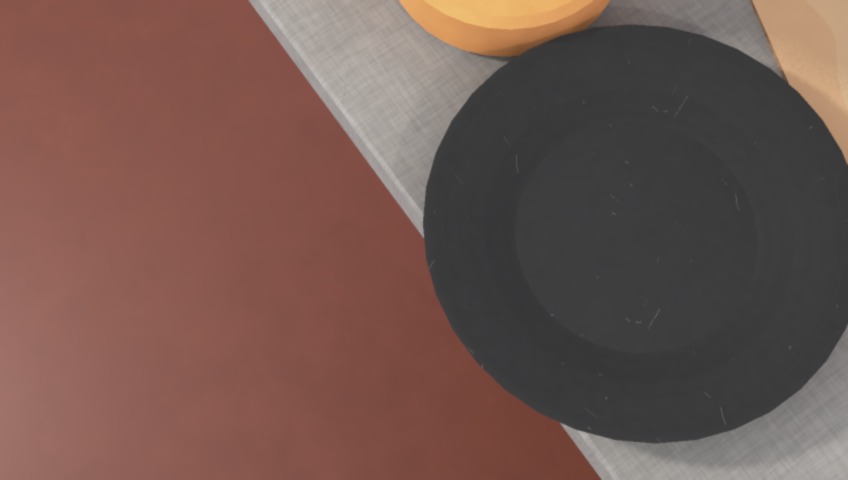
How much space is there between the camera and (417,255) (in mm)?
1382

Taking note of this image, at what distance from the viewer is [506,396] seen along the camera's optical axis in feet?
4.37

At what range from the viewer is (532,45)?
1.764 ft

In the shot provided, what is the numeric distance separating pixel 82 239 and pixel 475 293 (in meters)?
0.99

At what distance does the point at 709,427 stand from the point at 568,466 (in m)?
0.85

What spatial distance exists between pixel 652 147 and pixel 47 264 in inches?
39.89

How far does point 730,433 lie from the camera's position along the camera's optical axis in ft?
1.63

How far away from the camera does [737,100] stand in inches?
20.76

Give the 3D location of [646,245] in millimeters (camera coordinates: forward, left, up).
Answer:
(518, -98, -2)

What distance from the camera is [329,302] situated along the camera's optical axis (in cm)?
136.5

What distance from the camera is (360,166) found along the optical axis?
4.644ft

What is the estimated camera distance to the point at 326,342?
1351 millimetres

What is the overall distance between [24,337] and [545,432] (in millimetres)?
608

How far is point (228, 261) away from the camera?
4.531 ft

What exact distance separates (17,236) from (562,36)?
1024 mm

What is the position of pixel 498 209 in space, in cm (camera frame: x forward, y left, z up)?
(52.0, -3.3, 1.4)

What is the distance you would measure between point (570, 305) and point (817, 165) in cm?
12.5

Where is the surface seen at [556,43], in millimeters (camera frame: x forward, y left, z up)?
(529, -60, 88)
